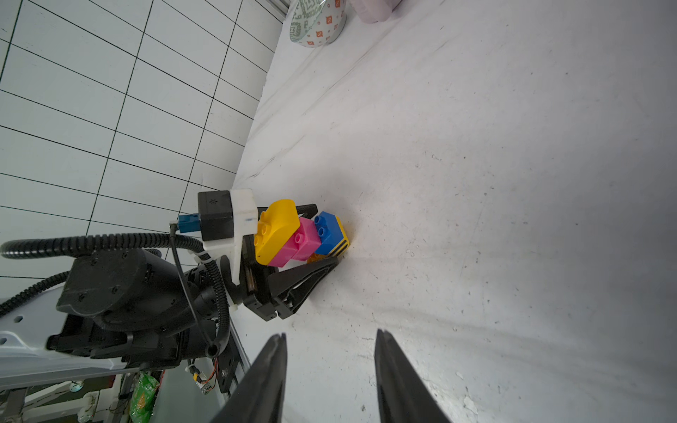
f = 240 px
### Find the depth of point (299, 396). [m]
0.278 m

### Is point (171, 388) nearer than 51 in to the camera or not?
Yes

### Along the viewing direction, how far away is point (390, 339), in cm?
8.6 cm

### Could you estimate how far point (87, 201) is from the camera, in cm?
54.6 cm

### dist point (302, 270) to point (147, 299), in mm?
138 mm

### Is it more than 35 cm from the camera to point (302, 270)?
No

